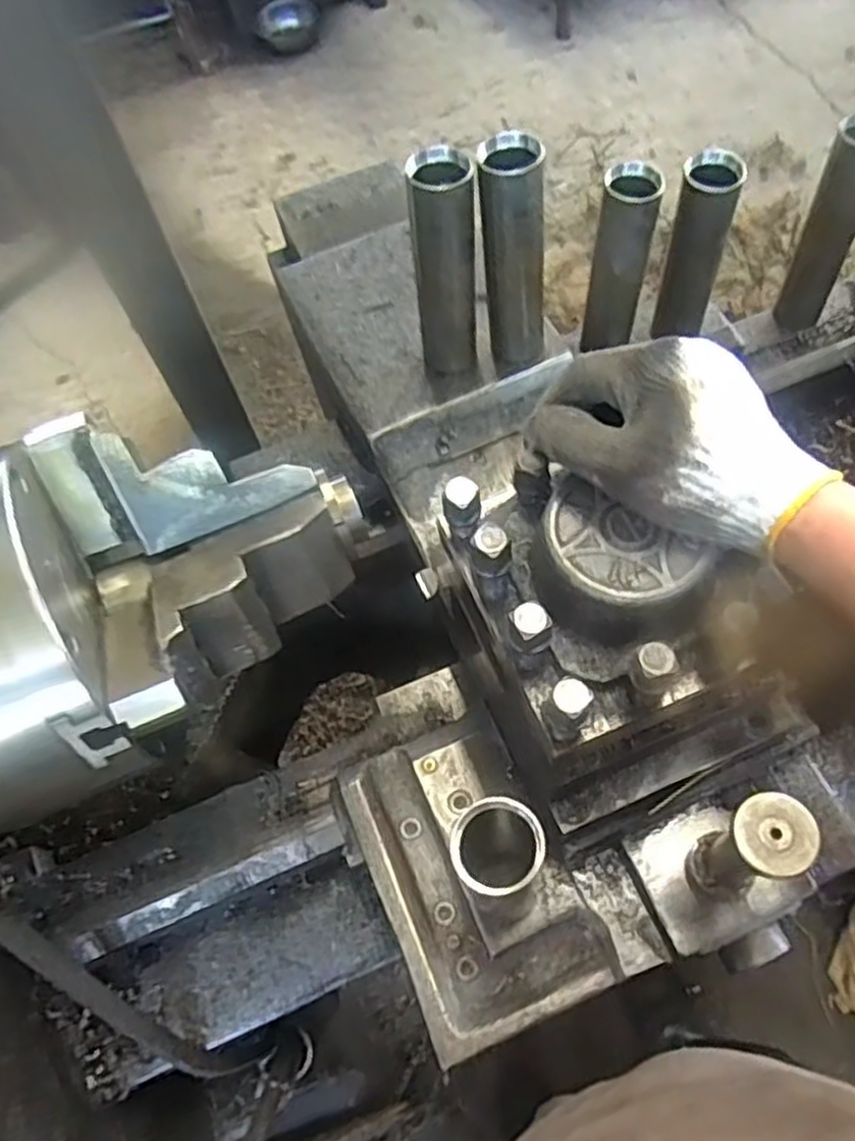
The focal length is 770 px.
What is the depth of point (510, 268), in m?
0.553
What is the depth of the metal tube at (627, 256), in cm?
62.5
